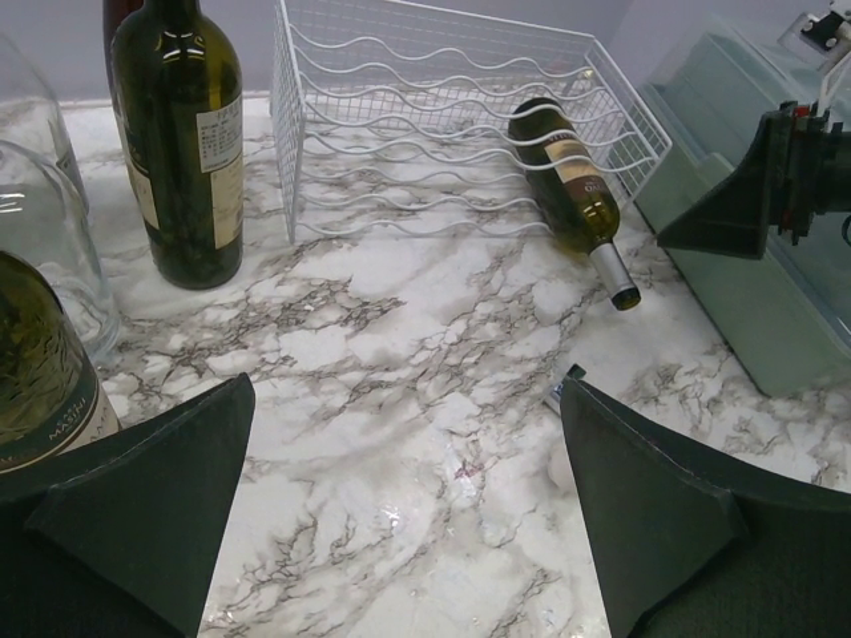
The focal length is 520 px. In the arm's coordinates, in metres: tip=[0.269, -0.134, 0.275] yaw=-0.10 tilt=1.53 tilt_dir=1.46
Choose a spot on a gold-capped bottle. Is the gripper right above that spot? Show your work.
Gold-capped bottle: pixel (55, 404)
Going straight down, the gripper lands at: (318, 582)
Gap right in the picture ~ -0.132 m
Gap up in the picture ~ 0.033 m
Picture right, in the arm's axes = (cos(yaw), sin(yaw)) = (cos(-0.10), sin(-0.10)) = (0.995, -0.100)
Picture up, in the arm's axes = (-sin(yaw), cos(yaw)) = (0.100, 0.995)
Move = gap right * picture right + gap up * picture up = -0.132 * (0.995, -0.100) + 0.033 * (0.100, 0.995) = (-0.128, 0.046) m
New position = tip + move = (0.269, -0.134) + (-0.128, 0.046) = (0.141, -0.088) m
Distance to move = sqrt((-0.128)**2 + 0.046**2) = 0.136 m
Lined up (within 0.02 m)? 0.136 >= 0.02, so no
